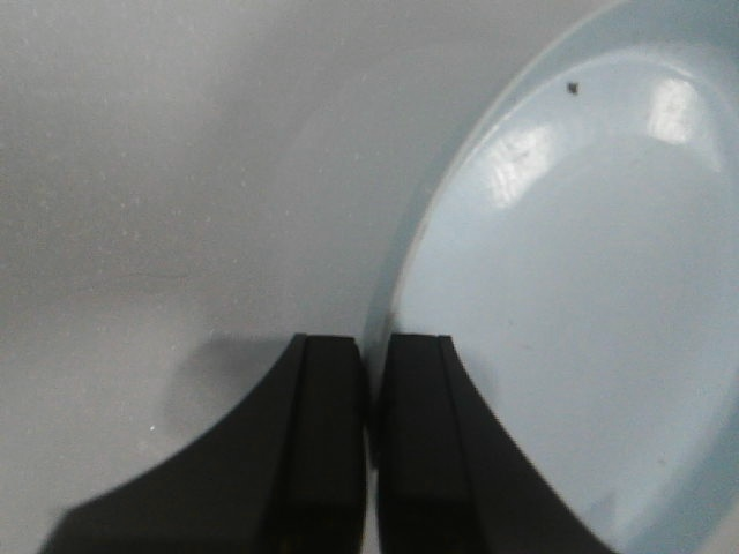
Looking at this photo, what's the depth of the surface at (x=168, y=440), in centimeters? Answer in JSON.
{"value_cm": 15.4}
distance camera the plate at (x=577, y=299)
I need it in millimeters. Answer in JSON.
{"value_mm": 161}
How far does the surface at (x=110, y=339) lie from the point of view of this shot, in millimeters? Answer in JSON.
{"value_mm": 144}
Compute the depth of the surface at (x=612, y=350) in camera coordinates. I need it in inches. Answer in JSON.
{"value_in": 6.8}
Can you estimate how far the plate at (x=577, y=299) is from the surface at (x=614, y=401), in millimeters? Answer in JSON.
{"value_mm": 40}
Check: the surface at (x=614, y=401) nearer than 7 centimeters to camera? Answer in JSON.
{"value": false}
